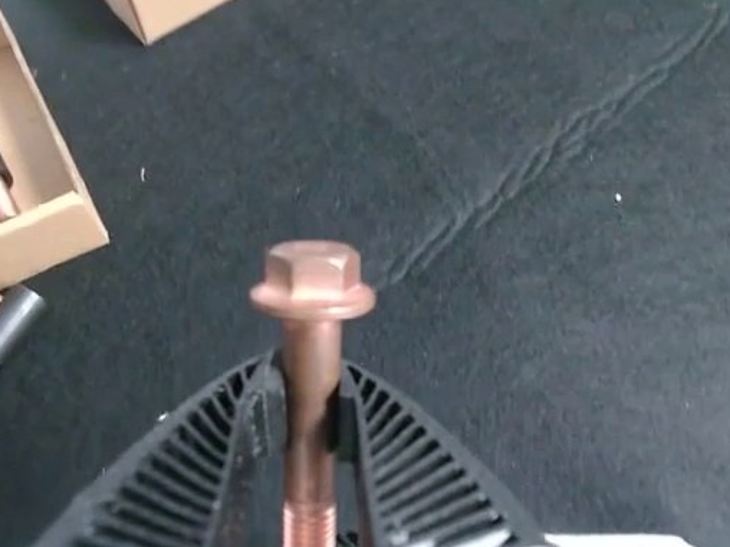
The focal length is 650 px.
Looking at the copper bolt located at (x=313, y=284) and the spot at pixel (x=230, y=320), what sits nearer the lens is the copper bolt located at (x=313, y=284).
Looking at the spot at pixel (x=303, y=465) and the spot at pixel (x=58, y=109), what sits nearer the lens is the spot at pixel (x=303, y=465).
Looking at the spot at pixel (x=439, y=115) and the spot at pixel (x=161, y=345), what sits nearer the lens is the spot at pixel (x=161, y=345).
Looking at the spot at pixel (x=513, y=529) and the spot at pixel (x=380, y=231), what sits nearer the lens is the spot at pixel (x=513, y=529).
The real-world distance between the spot at pixel (x=161, y=345) and the copper bolt located at (x=313, y=284) is approximately 18.7 cm.
